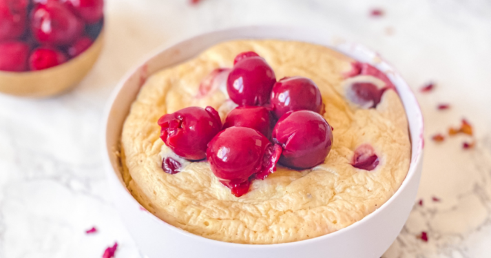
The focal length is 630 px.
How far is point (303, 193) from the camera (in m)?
0.23
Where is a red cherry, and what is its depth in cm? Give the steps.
Location: (241, 156)
Edges: (207, 158), (280, 154)
Size in the image = √((280 − 207)² + (158 − 154)²) = 73 px
Physical size ≈ 2.5 cm
Depth = focal length × physical size / size in the image = 630 × 2.5 / 73 = 21.6 cm
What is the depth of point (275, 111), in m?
0.24
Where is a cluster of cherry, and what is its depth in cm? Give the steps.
Location: (252, 126)
Edges: (167, 146), (322, 111)
Size in the image = √((322 − 167)² + (146 − 111)²) = 159 px
Physical size ≈ 5.7 cm
Depth = focal length × physical size / size in the image = 630 × 5.7 / 159 = 22.6 cm
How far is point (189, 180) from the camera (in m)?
0.23
